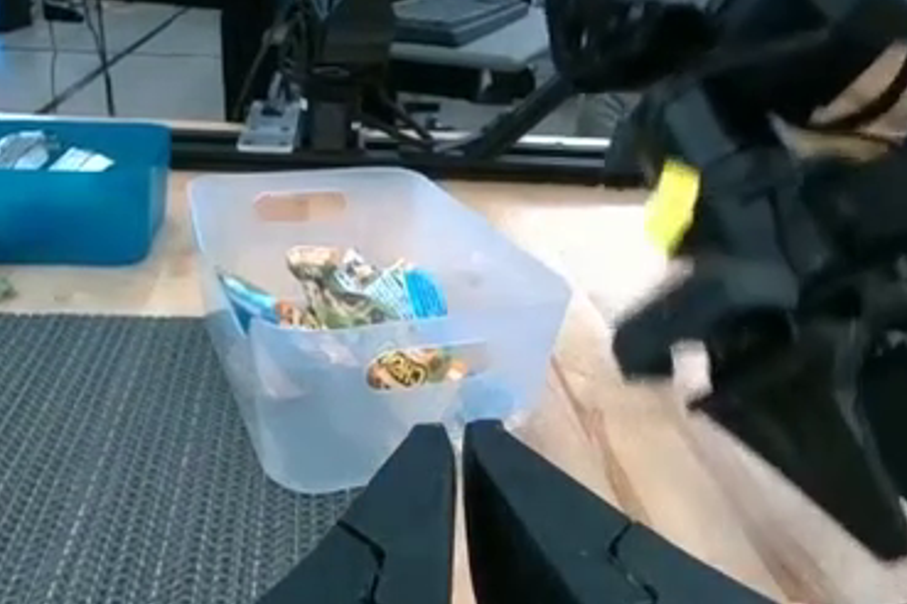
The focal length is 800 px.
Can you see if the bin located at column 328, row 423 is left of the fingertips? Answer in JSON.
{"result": true}
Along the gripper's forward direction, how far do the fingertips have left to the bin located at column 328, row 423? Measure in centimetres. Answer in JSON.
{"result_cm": 18}
